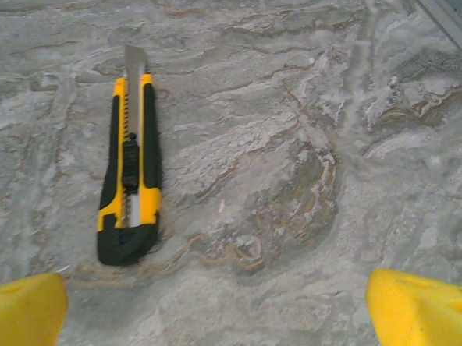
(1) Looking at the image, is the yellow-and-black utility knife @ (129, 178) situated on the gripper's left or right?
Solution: left
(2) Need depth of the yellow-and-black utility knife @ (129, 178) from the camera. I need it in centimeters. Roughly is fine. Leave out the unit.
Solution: 20
